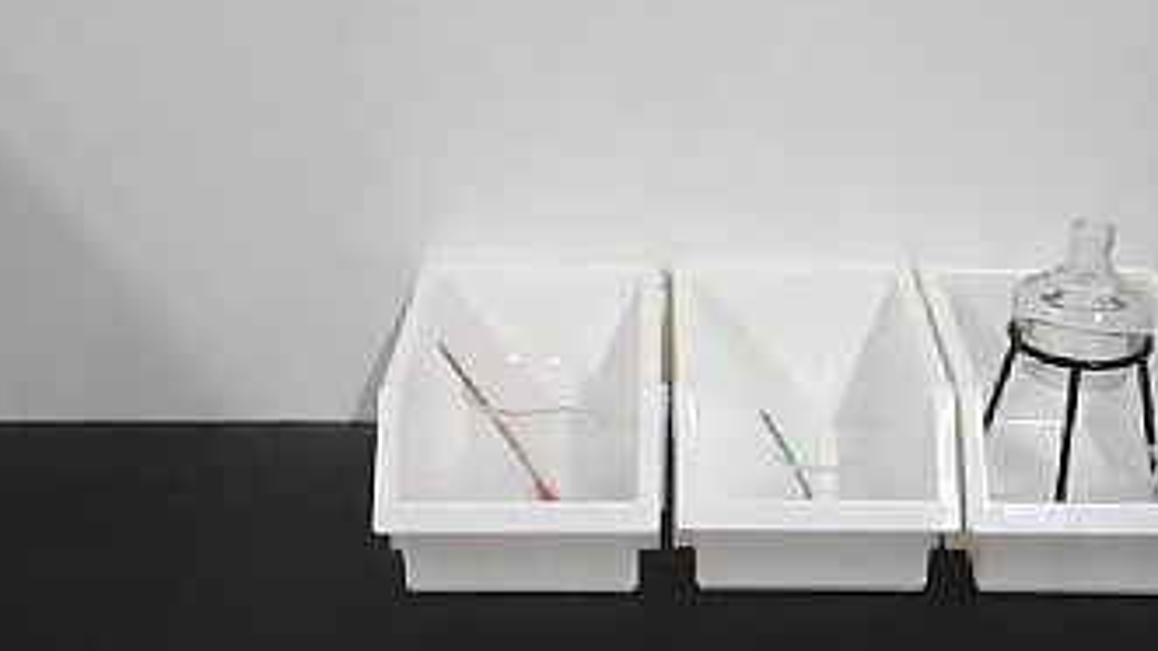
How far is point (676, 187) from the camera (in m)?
1.089
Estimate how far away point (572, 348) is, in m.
1.118
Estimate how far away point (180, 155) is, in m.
1.071
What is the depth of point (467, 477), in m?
1.067
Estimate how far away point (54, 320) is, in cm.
112.5
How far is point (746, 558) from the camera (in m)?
0.947
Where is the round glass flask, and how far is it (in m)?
(1086, 327), 0.967 m
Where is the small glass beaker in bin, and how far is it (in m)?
(537, 386), 1.115 m
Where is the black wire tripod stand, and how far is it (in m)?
(1142, 358), 1.050 m
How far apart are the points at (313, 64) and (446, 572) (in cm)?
32.6
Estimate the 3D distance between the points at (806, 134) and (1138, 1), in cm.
21.5
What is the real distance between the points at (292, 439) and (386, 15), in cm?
28.8
